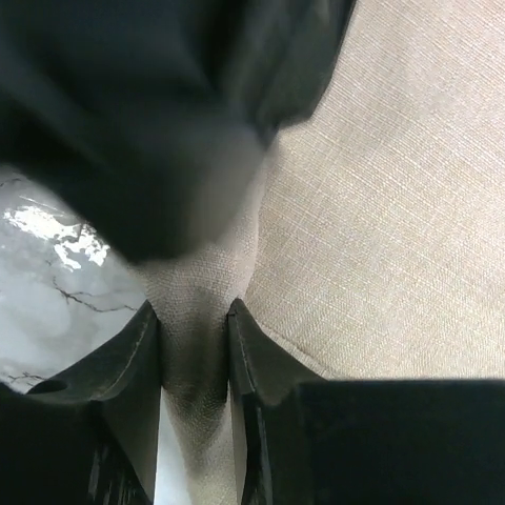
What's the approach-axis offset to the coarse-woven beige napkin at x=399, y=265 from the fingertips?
1.8 cm.
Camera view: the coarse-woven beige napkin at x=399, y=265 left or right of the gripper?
Right.
